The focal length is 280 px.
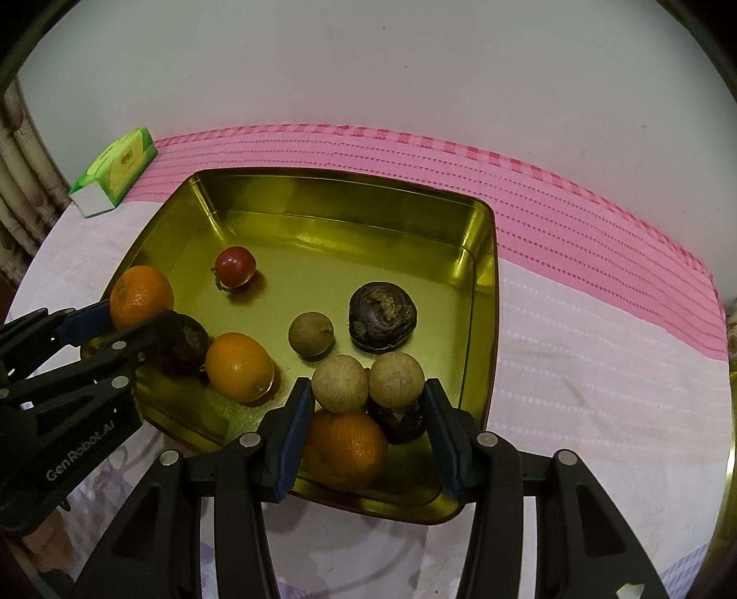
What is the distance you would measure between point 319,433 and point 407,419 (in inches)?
1.60

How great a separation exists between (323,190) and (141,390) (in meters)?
0.196

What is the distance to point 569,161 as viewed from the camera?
21.8 centimetres

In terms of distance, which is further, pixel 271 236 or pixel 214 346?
pixel 271 236

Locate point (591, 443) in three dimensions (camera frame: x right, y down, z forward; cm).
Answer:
(15.0, 8.6, 12.9)

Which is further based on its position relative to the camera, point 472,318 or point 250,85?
point 250,85

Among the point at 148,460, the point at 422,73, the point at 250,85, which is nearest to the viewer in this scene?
the point at 148,460

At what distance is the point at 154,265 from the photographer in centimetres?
17.7

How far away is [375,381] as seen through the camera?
0.111m

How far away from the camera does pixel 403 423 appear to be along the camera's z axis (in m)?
0.124

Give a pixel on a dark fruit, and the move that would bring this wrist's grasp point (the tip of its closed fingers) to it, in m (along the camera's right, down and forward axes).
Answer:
(401,422), offset (0.015, 0.013, -0.006)

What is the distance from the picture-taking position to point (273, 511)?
0.124m

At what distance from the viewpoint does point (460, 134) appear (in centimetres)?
25.1

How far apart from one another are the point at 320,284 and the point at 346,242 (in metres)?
0.039

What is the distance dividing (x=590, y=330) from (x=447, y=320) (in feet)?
0.390

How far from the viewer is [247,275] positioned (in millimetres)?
179

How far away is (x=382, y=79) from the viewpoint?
22.2cm

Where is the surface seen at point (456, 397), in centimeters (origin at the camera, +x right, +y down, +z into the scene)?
(5.2, 4.7, 15.2)
